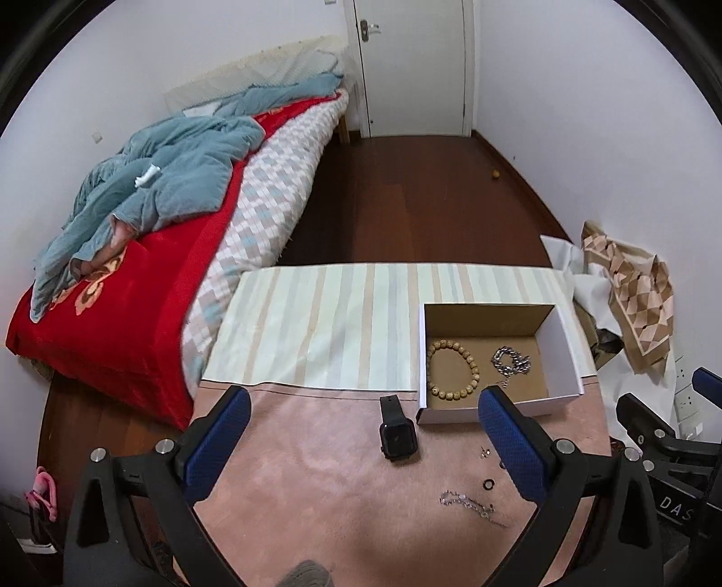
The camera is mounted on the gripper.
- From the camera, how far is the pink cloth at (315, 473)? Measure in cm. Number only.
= 26.0
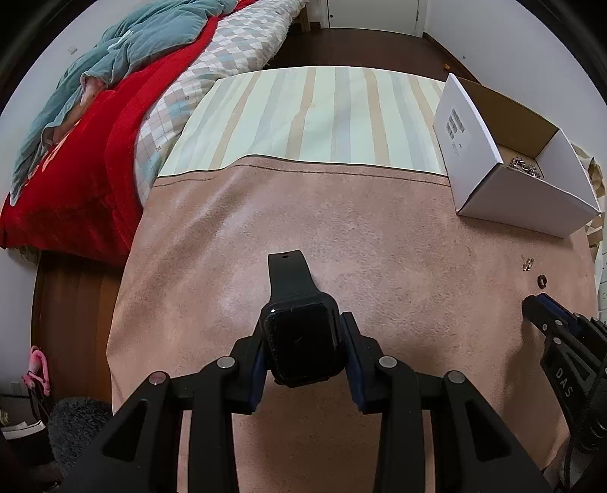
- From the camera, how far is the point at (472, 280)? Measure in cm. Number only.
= 14.3
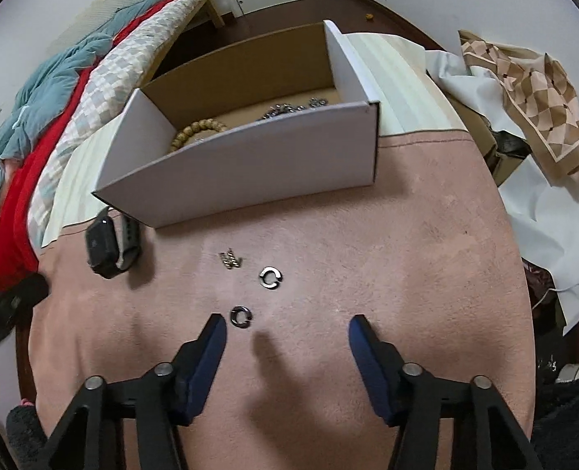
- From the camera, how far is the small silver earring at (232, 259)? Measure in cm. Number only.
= 16.1
